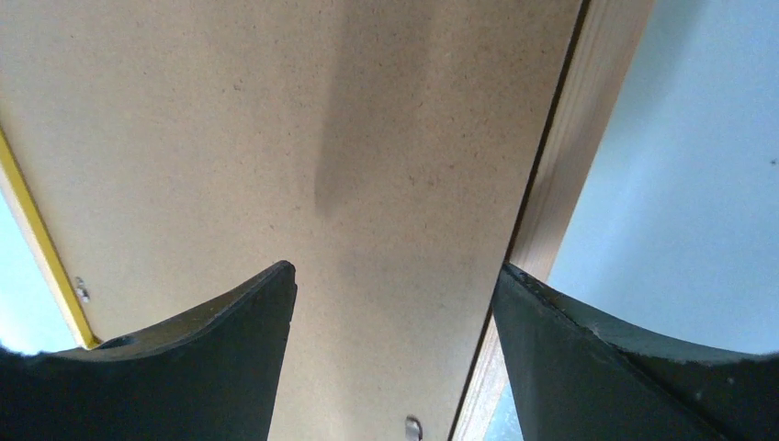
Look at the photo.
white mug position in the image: not visible
